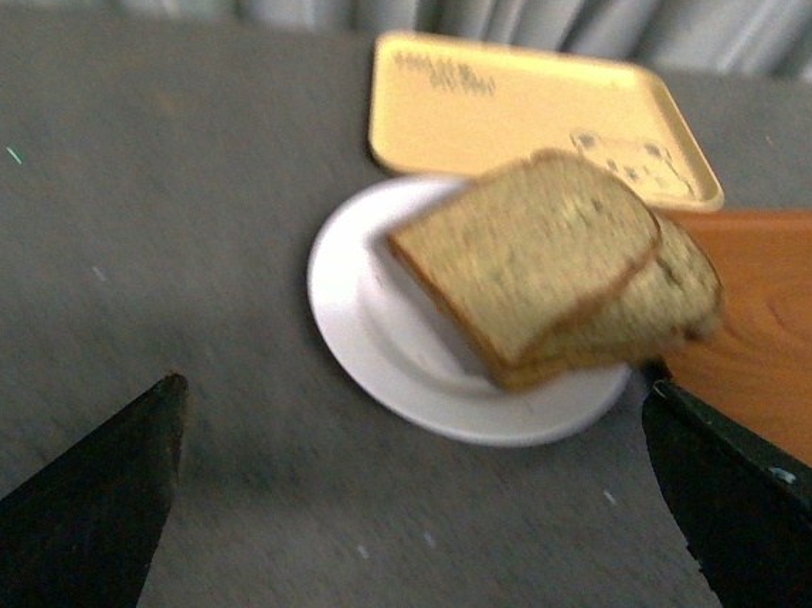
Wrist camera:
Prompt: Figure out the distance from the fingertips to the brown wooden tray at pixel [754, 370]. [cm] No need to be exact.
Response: Approximately 35 centimeters

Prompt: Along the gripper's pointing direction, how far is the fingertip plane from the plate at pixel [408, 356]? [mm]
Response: Approximately 192 millimeters

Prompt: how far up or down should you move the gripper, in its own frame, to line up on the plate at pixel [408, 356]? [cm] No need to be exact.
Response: 14 centimeters down

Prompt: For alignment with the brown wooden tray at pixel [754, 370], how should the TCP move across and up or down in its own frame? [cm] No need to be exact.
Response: 24 centimeters right / 16 centimeters down

